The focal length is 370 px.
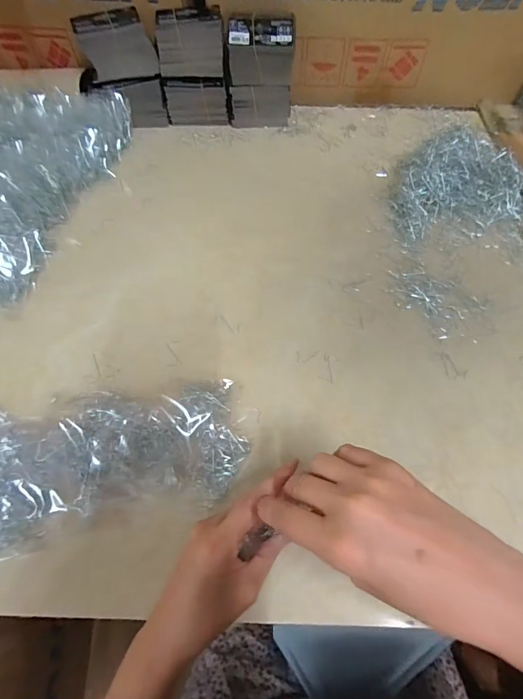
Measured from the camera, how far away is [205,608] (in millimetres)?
254

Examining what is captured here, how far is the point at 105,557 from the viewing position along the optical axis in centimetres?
32.4

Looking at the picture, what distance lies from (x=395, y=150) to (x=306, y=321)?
385mm

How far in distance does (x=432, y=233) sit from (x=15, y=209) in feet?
1.832

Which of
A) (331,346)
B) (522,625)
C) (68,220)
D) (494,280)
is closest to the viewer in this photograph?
(522,625)

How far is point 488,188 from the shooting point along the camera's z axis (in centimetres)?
52.2

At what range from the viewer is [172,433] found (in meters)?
0.352

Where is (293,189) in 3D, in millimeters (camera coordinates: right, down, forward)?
(49, -246, 555)

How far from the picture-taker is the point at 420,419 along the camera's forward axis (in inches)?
14.94

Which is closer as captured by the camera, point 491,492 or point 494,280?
point 491,492

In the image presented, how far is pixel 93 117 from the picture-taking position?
578 millimetres

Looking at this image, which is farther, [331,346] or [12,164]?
[12,164]

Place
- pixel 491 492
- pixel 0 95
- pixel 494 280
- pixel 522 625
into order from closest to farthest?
pixel 522 625
pixel 491 492
pixel 494 280
pixel 0 95

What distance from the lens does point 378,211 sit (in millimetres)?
537

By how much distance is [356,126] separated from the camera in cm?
65.4

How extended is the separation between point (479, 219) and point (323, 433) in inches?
15.99

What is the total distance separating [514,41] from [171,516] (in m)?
0.886

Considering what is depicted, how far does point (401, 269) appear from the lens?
0.480 meters

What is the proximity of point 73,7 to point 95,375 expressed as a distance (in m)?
0.613

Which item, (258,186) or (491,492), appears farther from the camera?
(258,186)

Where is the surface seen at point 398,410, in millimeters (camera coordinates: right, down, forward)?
(144, 63, 383)

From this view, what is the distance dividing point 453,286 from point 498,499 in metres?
0.257

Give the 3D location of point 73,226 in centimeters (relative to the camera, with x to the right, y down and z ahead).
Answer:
(-26.4, -17.5, 52.7)
